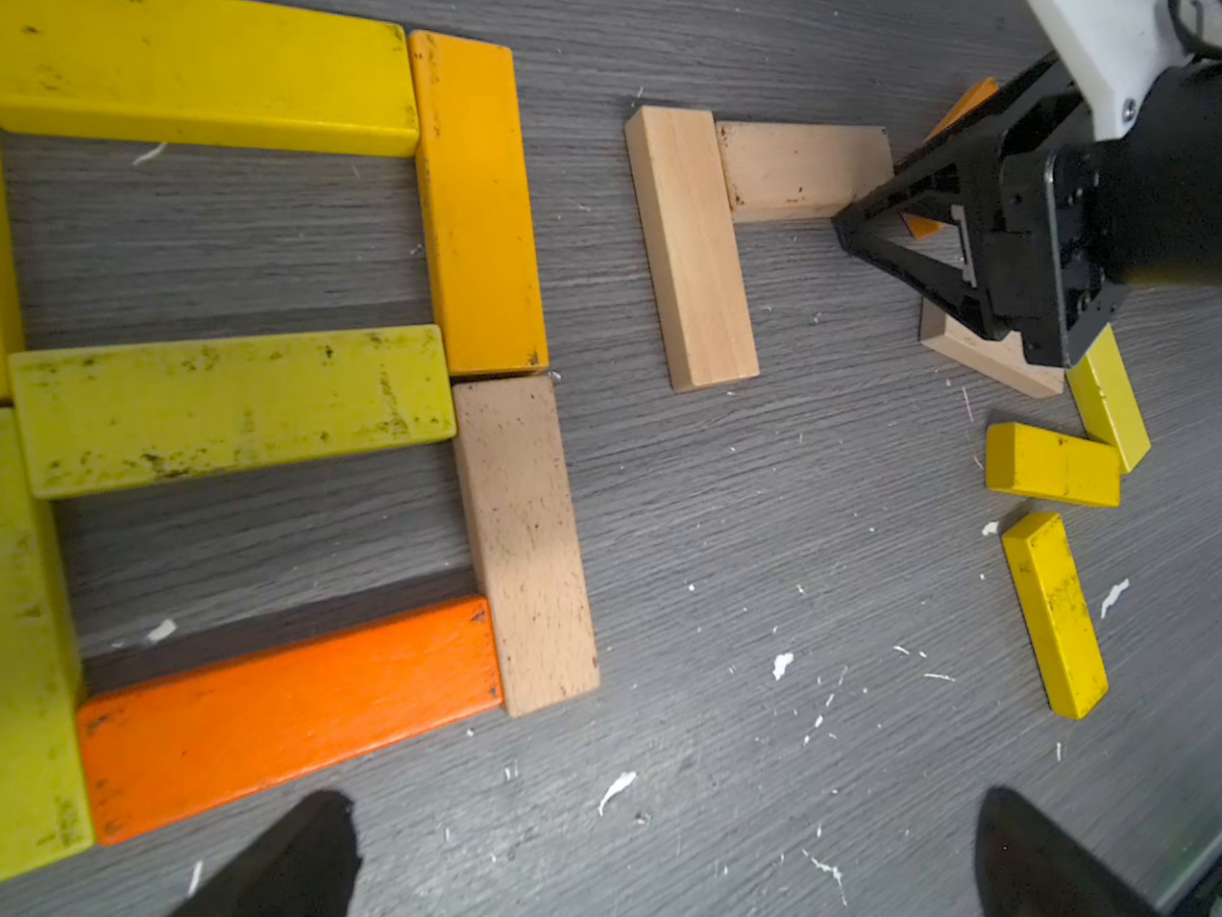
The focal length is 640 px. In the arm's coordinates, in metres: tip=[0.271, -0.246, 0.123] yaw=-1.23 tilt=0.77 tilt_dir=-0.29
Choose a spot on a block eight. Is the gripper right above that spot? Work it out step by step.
Block eight: pixel (230, 407)
Where the gripper would land: (478, 705)
Error right in the picture ≈ -0.062 m
Error up in the picture ≈ 0.071 m
Picture right, in the arm's axes = (cos(yaw), sin(yaw)) = (cos(-1.23), sin(-1.23)) = (0.334, -0.942)
Picture up, in the arm's axes = (-sin(yaw), cos(yaw)) = (0.942, 0.334)
Move = error right · picture right + error up · picture up = -0.062 · (0.334, -0.942) + 0.071 · (0.942, 0.334) = (0.046, 0.082) m
New position = tip + move = (0.271, -0.246) + (0.046, 0.082) = (0.317, -0.164) m
Length of the move = √(0.046² + 0.082²) = 0.094 m
Lined up (within 0.02 m)? 0.094 ≥ 0.02, so no
